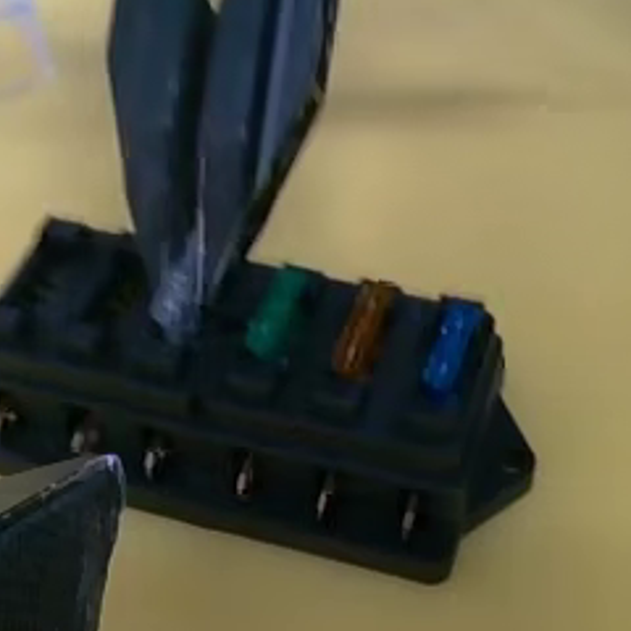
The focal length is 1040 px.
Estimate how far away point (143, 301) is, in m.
0.18
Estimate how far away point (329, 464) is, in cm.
16.8
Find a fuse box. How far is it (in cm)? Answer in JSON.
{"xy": [329, 421], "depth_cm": 16.5}
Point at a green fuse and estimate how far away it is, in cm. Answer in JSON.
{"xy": [277, 316], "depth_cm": 17.0}
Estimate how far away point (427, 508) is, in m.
0.17
